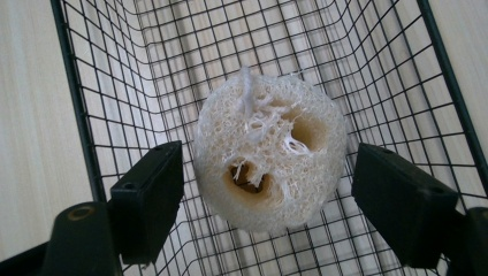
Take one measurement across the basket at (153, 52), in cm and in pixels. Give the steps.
True size ~ 15.5 cm
Edge pixels: (81, 137), (475, 137)
Apparent size = 475 - 81 = 394 px
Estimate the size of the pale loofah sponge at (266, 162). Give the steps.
True size ~ 5.8 cm
Edge pixels: (255, 230), (281, 77)
Apparent size = sqrt((281 - 255)**2 + (230 - 77)**2) = 155 px
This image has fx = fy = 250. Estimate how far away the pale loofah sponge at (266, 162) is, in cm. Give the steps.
Depth = focal length * true size / apparent size = 250 * 5.8 / 155 = 9.4 cm
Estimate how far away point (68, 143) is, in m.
0.19
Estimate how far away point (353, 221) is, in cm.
16.7
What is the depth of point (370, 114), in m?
0.17
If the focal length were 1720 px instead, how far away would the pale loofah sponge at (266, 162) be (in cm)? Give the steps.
Depth = focal length * true size / apparent size = 1720 * 5.8 / 155 = 64.4 cm
